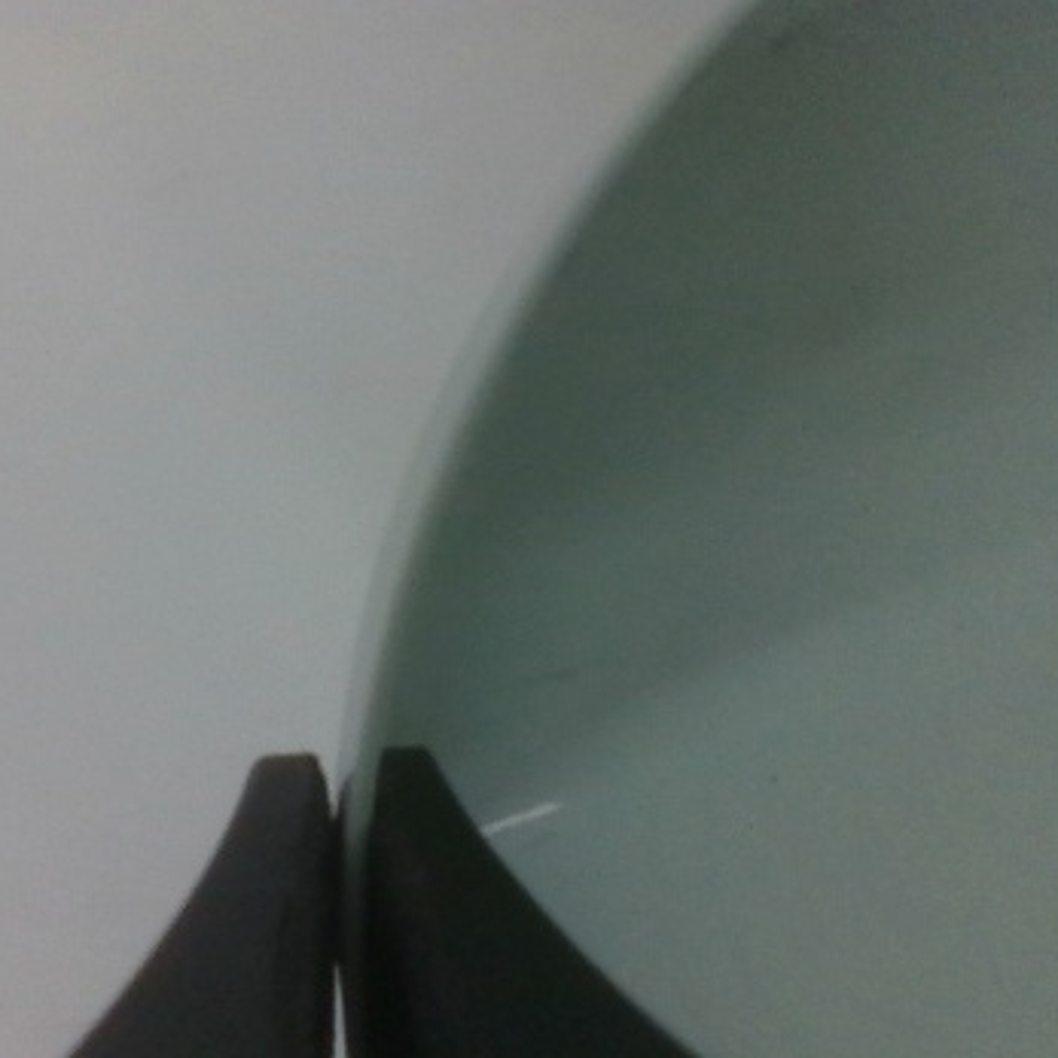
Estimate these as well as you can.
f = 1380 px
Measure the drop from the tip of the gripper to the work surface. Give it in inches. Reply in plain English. I'd estimate 5.4 inches.
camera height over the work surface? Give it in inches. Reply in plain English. It's 10.1 inches up.
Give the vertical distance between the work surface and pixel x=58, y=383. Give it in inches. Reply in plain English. It's 0.0 inches up.
